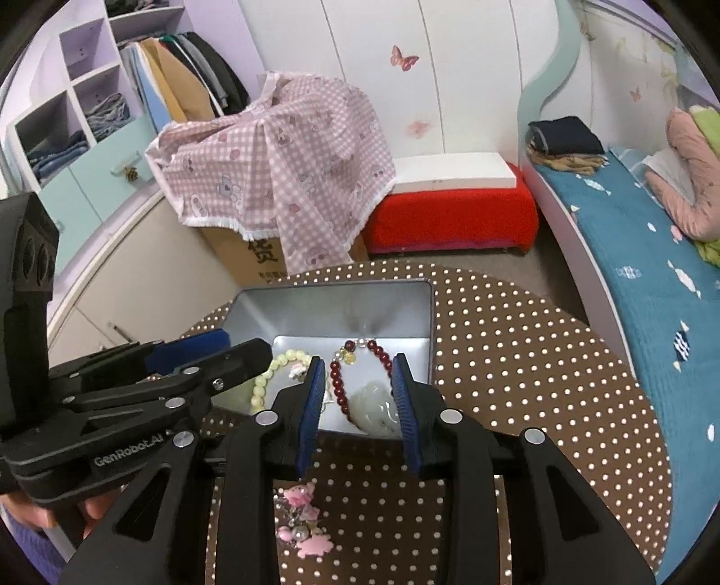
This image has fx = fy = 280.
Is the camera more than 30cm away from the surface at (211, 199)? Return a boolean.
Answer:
True
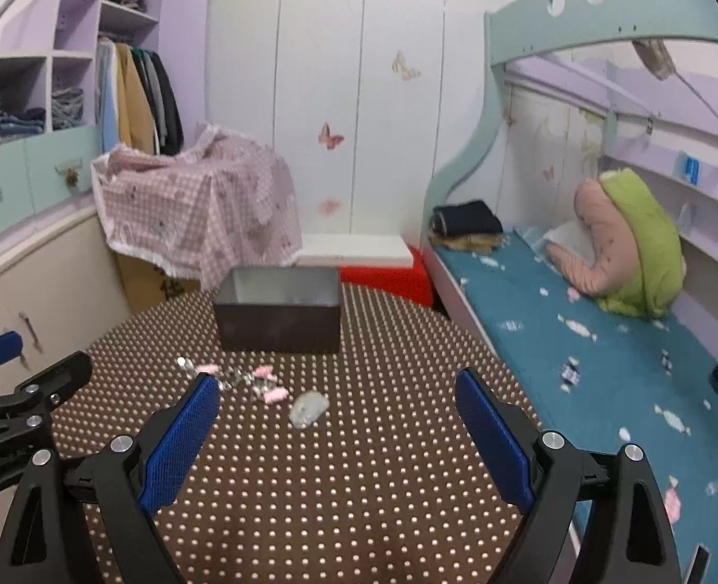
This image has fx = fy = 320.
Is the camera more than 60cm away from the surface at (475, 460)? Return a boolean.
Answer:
False
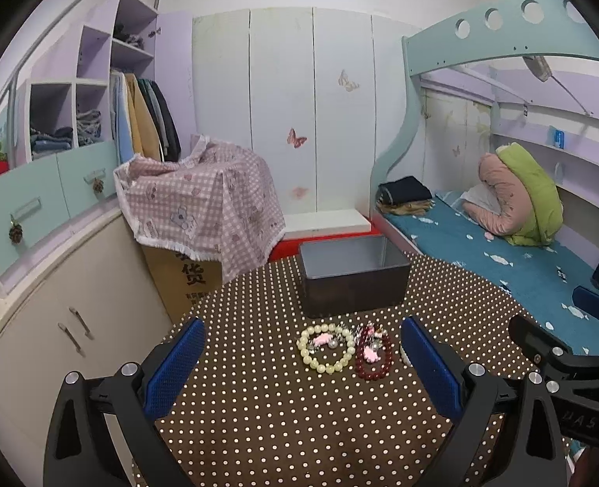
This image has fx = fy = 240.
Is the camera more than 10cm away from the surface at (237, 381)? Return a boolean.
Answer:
True
